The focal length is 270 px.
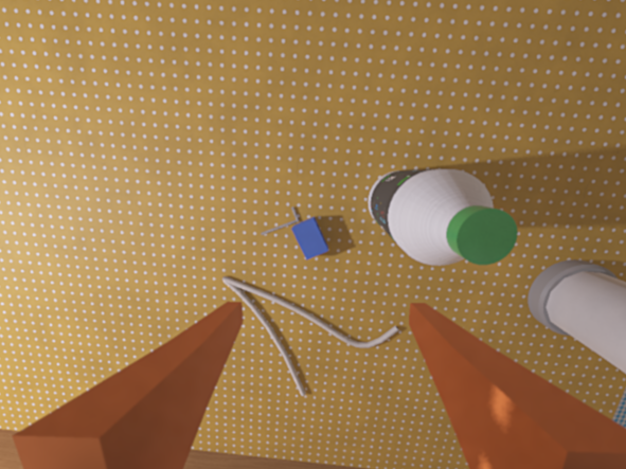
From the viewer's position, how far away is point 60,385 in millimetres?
398

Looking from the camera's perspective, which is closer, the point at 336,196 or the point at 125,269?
the point at 336,196

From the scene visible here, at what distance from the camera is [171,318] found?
361 millimetres

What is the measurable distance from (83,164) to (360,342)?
1.327ft

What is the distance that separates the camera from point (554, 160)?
11.45 inches

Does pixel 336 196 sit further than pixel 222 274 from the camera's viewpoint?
No

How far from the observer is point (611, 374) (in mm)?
344

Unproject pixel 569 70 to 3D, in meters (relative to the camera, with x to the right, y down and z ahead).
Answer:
(0.259, -0.165, 0.271)

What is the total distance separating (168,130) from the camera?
0.307 m

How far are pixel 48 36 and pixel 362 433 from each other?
2.044 feet

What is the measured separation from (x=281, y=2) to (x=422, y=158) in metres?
0.214

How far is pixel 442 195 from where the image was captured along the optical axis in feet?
0.542

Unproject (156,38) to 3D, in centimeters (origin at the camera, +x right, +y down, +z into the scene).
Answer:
(-16.4, -20.6, 28.6)

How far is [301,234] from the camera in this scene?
0.307m

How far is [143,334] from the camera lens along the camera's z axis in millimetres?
369

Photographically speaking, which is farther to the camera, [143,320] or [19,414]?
[19,414]

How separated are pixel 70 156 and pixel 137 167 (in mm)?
80
